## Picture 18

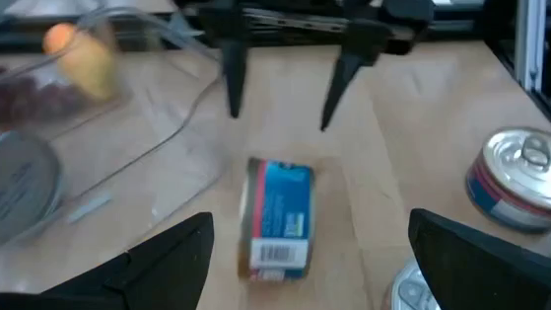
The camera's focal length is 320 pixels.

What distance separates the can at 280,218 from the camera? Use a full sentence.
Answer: The image puts the can at 280,218 at a depth of 18.5 centimeters.
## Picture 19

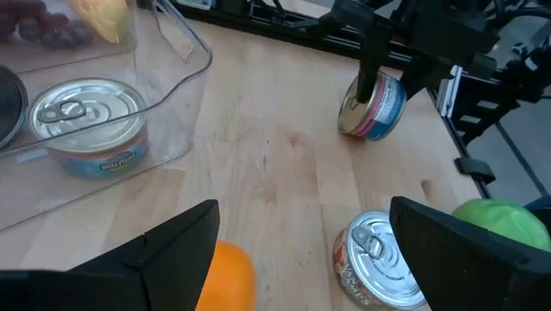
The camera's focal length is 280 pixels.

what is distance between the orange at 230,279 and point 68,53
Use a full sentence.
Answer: The actual distance between the orange at 230,279 and point 68,53 is close to 32.2 centimeters.
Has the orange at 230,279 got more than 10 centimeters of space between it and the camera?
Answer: Yes.
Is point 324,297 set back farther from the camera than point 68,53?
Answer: No.
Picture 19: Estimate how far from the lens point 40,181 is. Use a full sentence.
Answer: Looking through the camera, point 40,181 is about 20.9 centimeters away.
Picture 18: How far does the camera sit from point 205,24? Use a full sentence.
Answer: From the look of it, point 205,24 is 22.2 centimeters from the camera.
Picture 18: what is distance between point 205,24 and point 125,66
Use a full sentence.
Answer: Point 205,24 and point 125,66 are 24.9 centimeters apart.
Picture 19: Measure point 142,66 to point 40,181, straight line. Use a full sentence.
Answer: Taking depth into account, point 142,66 and point 40,181 are 18.8 centimeters apart.
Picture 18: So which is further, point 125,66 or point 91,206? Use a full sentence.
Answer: Ranking point 125,66 and point 91,206 by depth, the farther comes out as point 125,66.
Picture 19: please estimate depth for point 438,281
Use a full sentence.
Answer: The camera sees point 438,281 at a depth of 7.9 centimeters.
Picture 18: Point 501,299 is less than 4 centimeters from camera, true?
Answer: No.
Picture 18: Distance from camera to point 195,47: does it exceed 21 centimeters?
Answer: Yes.
